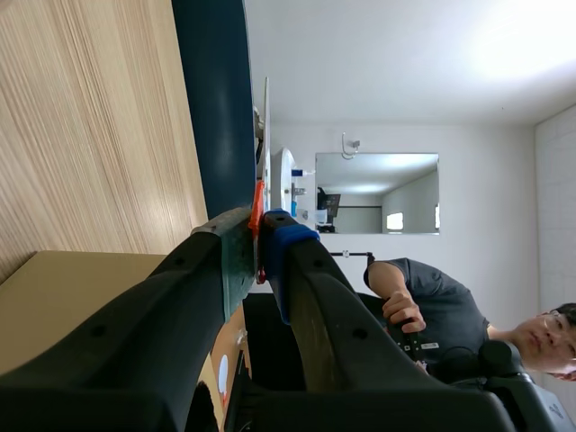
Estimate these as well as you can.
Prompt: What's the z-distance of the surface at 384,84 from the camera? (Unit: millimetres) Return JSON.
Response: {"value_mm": 2086}

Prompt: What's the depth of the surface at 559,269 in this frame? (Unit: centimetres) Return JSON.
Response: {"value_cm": 229.9}

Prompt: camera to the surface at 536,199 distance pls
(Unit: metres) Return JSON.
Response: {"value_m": 2.545}

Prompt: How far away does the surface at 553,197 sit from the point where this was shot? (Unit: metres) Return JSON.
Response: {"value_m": 2.361}

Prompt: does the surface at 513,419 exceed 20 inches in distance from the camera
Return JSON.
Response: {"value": true}

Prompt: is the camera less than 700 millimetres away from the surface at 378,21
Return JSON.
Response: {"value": false}

